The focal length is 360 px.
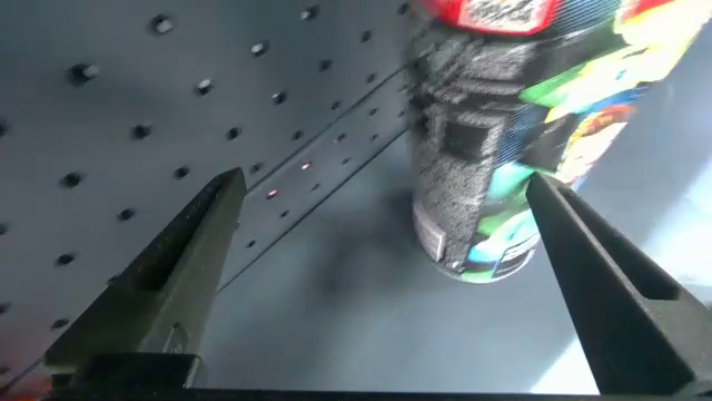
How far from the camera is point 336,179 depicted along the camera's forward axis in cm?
21.8

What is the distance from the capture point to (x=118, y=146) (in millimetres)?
108

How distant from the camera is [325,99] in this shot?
0.543 ft

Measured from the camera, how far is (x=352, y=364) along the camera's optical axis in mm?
184

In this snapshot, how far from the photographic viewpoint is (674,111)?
0.851 feet

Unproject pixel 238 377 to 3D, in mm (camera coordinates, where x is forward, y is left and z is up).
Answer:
(183, 60, -86)

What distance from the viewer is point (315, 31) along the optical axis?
0.136 m

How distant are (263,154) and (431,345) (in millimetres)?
125

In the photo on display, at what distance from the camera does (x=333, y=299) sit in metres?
0.199

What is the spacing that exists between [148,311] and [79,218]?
6.2 cm

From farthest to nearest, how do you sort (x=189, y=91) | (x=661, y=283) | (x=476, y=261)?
(x=476, y=261), (x=189, y=91), (x=661, y=283)

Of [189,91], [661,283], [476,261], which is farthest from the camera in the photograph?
[476,261]

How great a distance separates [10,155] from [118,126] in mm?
25

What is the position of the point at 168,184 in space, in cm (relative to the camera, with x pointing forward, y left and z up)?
(13.0, 6.8, 0.8)

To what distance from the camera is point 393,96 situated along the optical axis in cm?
20.8

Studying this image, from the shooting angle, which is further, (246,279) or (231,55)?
(246,279)

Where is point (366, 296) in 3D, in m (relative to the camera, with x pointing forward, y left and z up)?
(0.199, -0.004, -0.049)

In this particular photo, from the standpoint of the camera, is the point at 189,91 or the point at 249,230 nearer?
the point at 189,91

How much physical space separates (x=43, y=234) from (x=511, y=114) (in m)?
0.139

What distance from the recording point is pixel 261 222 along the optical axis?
188mm

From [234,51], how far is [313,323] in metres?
0.136

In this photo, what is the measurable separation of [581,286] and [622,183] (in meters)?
0.175

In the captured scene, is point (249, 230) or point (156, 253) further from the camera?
point (249, 230)
